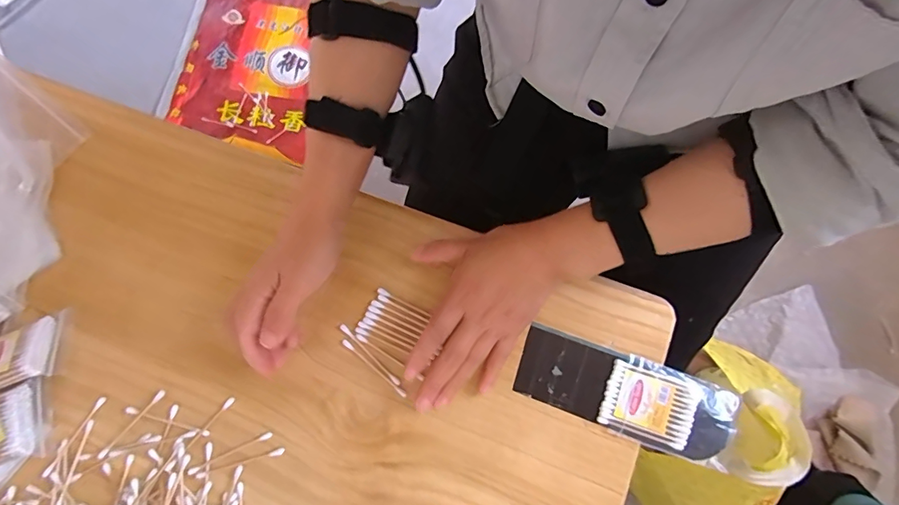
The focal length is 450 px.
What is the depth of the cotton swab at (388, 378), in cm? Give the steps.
Endpoints: (344, 338), (406, 394)
Physical span ≈ 7.1 cm
Apparent span = √((406 − 344)² + (394 − 338)²) = 84 px
Depth = focal length × physical span / apparent span = 450 × 7.1 / 84 = 38.0 cm
